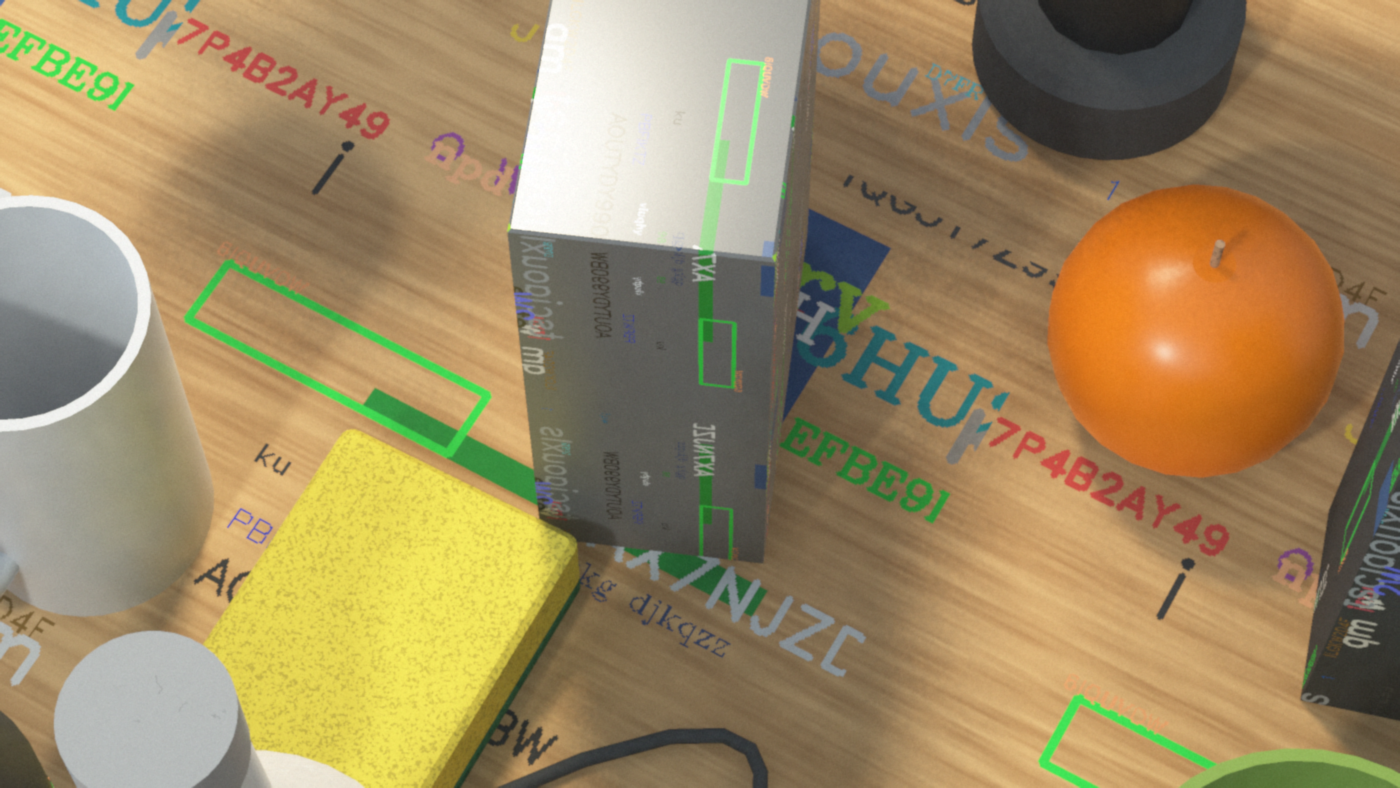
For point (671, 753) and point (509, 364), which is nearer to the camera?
point (671, 753)

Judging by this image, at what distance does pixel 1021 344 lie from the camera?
886mm

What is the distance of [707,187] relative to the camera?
28.18 inches

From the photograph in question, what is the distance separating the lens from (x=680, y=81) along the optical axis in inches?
28.70

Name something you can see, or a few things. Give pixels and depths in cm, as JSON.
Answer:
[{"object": "box", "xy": [663, 265], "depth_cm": 71.5}]

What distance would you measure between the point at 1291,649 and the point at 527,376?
22.5 centimetres

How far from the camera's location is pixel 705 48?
2.405 feet

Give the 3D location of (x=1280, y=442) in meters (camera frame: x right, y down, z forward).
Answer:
(0.154, 0.013, 0.830)

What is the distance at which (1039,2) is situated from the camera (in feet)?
2.937

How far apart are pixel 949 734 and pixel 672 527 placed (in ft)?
0.302

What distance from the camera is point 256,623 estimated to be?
2.672ft

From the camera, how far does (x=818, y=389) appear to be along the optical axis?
0.879 metres

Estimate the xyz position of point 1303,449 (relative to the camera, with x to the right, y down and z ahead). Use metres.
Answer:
(0.167, 0.015, 0.870)

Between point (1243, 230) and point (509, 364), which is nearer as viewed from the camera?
point (1243, 230)

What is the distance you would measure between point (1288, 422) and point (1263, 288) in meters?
0.038

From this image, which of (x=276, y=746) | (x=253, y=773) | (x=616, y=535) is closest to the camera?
(x=253, y=773)

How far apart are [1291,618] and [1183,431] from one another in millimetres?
67

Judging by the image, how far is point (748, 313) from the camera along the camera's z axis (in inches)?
28.75
